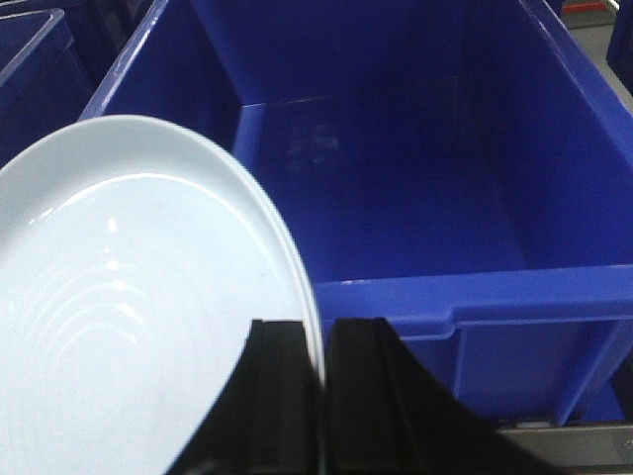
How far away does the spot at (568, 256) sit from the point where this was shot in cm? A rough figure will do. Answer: About 32 centimeters
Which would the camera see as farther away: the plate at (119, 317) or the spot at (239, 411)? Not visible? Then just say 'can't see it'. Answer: The plate at (119, 317)
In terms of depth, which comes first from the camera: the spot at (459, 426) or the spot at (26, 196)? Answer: The spot at (459, 426)
